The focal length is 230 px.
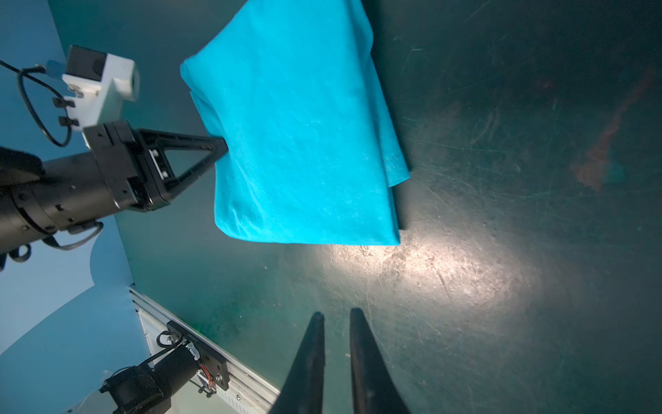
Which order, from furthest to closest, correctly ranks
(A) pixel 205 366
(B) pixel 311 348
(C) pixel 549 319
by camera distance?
(A) pixel 205 366 → (C) pixel 549 319 → (B) pixel 311 348

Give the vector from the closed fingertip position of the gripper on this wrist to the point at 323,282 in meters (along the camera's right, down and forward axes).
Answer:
(-0.008, 0.038, 0.156)

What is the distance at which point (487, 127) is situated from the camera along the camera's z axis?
0.480 feet

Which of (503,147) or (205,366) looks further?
(205,366)

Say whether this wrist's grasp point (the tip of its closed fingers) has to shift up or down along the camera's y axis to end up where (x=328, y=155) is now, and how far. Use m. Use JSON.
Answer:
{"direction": "up", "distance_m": 0.080}

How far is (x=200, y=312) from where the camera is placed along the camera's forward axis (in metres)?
0.432

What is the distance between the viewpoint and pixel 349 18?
156 mm

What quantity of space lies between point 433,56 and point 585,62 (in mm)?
75

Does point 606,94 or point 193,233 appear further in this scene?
point 193,233

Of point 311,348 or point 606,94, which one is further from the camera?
point 606,94

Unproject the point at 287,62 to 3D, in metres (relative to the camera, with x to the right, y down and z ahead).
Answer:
(-0.036, -0.099, 0.187)

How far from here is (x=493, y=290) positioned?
16.7 centimetres

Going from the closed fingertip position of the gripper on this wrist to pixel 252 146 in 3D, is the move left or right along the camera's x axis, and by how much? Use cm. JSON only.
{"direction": "left", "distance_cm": 7.6}

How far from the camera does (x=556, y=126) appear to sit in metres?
0.130

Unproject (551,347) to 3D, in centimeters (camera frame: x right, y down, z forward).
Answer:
(14.9, 9.8, 15.7)

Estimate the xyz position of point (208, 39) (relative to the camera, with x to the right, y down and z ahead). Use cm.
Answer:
(-13.1, -15.3, 24.7)

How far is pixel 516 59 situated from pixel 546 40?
0.045 ft

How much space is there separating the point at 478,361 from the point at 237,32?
1.063 ft

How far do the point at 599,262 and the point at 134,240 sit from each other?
0.712 meters

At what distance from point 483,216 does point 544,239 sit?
34mm

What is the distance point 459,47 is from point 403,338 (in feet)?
0.733

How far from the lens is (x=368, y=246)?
0.693 ft

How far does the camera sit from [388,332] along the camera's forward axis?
0.731ft

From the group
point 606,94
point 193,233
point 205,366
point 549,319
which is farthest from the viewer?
point 205,366

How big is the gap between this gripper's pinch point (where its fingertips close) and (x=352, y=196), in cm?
11.4

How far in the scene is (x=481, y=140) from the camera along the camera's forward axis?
14.9 cm

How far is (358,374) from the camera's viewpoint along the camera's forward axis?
0.065 metres
